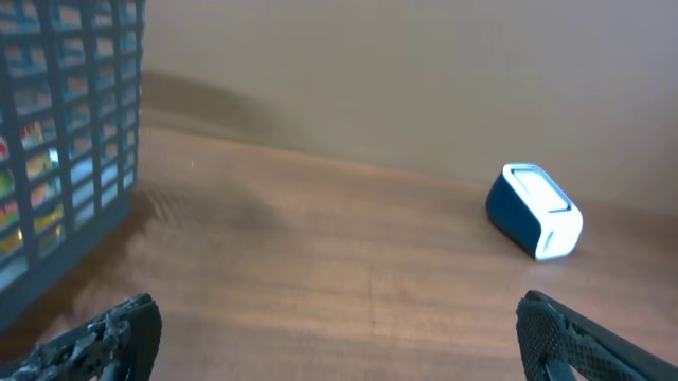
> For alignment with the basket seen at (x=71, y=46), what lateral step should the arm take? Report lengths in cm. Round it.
It's 18 cm left.
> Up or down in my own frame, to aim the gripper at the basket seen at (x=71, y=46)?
It's up.
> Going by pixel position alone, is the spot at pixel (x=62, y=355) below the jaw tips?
Yes.
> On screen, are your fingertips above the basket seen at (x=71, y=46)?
No.
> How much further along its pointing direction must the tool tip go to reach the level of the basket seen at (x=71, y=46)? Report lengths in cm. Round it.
18 cm or so.
